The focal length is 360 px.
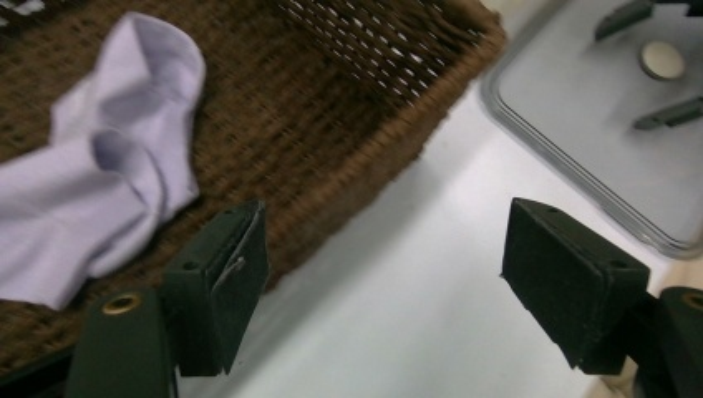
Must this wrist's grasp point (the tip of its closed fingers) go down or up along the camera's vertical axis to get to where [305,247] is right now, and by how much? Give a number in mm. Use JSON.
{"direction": "down", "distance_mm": 19}

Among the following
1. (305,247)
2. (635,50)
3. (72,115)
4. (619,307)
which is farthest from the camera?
(635,50)

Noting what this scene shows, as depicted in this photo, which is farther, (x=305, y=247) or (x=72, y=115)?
(x=72, y=115)

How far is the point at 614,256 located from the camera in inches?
2.56

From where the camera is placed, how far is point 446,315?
0.227 meters

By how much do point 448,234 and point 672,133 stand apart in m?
0.209

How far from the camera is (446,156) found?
0.258 m

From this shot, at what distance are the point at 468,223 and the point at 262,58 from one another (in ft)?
0.611

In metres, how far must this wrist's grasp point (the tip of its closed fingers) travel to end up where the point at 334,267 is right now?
0.121

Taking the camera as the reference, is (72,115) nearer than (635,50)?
Yes

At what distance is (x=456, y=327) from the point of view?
0.741 feet

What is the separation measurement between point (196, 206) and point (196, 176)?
0.020 meters

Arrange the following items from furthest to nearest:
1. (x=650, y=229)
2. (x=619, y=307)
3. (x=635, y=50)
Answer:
1. (x=635, y=50)
2. (x=650, y=229)
3. (x=619, y=307)

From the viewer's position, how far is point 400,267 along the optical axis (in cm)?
23.2

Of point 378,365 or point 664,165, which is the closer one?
point 378,365

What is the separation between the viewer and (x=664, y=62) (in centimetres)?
30.0

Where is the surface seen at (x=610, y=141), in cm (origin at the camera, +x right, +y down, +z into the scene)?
(20.0, -4.4, 27.5)

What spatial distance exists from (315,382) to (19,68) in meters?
0.280

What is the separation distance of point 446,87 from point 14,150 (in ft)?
0.863

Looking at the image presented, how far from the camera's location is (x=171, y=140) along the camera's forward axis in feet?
0.738

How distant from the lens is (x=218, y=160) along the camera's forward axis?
0.767ft

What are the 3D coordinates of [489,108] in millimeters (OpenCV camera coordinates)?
(104, -68, 272)

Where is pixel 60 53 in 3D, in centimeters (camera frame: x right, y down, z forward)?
(-20.0, -9.9, 24.4)

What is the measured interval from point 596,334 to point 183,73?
258 mm

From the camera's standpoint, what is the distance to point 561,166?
0.869 feet

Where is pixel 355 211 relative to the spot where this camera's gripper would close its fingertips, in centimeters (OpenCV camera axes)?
(-0.7, 0.0, 10.8)

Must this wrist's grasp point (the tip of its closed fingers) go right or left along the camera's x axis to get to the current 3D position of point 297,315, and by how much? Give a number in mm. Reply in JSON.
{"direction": "left", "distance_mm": 43}
